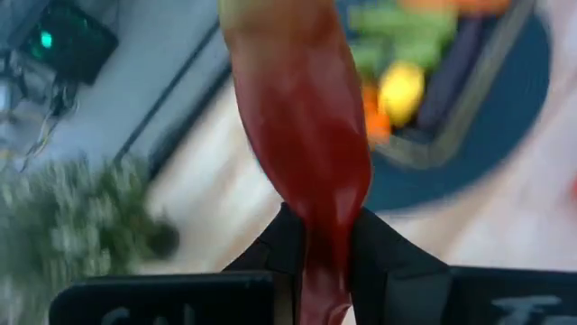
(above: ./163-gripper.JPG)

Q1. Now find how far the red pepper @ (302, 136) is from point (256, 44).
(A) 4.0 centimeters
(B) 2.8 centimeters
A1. (B)

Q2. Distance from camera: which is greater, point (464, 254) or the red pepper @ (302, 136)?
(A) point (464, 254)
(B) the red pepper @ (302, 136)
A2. (A)

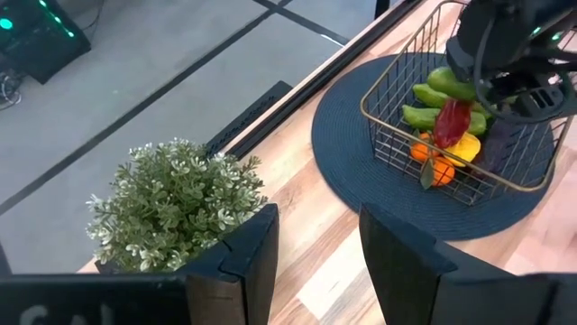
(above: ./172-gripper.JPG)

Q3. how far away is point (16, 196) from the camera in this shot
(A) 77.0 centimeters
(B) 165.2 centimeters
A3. (B)

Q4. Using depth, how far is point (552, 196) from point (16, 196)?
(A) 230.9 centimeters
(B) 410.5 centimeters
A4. (A)

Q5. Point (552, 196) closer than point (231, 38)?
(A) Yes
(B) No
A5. (A)

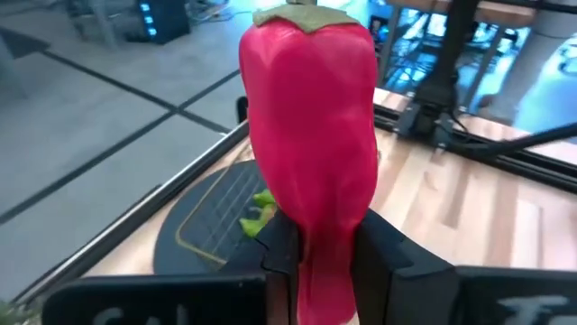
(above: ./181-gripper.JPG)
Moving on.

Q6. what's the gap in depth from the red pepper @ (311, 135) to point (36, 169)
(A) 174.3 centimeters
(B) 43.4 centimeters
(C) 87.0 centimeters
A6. (A)

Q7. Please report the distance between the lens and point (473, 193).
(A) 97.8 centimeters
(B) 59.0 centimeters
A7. (B)

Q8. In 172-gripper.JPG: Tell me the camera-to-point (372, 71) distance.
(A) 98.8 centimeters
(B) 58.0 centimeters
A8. (B)

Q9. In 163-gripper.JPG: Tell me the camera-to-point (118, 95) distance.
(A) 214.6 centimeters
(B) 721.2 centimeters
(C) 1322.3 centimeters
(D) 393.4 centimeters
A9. (A)

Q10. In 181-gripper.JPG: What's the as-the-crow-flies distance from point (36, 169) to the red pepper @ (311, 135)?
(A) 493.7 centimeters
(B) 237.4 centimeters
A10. (B)

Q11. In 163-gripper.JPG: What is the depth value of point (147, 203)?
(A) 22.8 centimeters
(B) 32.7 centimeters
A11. (B)

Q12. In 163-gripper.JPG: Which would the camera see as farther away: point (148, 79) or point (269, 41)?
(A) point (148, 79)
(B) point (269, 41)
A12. (A)

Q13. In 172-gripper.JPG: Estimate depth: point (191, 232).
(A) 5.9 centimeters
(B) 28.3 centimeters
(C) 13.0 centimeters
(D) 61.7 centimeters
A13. (B)

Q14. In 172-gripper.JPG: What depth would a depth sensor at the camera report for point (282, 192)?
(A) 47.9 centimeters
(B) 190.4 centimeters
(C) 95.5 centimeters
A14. (A)

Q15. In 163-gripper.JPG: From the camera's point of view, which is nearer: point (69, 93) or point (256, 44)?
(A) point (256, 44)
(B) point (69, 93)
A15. (A)

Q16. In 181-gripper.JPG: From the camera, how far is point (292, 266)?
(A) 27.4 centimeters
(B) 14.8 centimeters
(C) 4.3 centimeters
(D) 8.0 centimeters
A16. (D)

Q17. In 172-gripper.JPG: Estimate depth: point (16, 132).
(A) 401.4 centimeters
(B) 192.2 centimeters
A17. (B)

